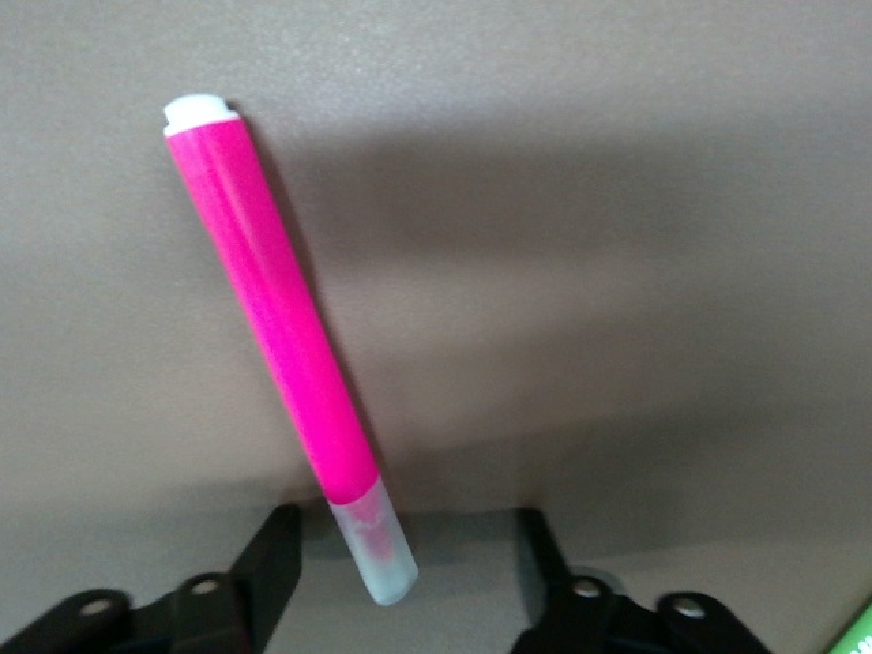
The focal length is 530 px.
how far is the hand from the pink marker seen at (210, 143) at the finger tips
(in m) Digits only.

0.122

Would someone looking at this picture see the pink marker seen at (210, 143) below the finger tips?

no

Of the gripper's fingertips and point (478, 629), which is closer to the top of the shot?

the gripper's fingertips

